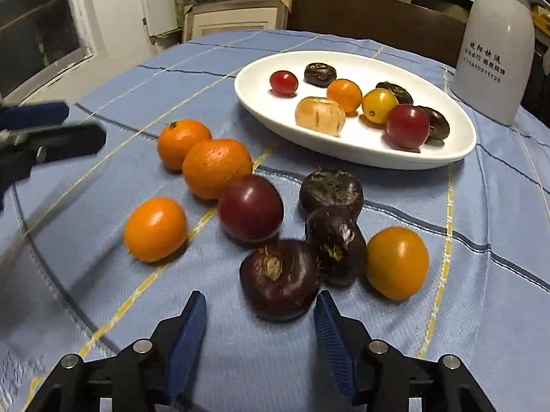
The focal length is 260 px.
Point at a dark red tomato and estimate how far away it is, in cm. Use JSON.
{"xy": [251, 208], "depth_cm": 13.6}
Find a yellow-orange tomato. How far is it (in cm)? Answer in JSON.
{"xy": [398, 262], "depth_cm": 11.1}
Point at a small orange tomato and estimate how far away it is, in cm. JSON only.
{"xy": [155, 229], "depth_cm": 13.5}
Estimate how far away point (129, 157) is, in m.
0.23
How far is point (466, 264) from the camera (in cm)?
13.4
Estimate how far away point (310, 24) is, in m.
0.91
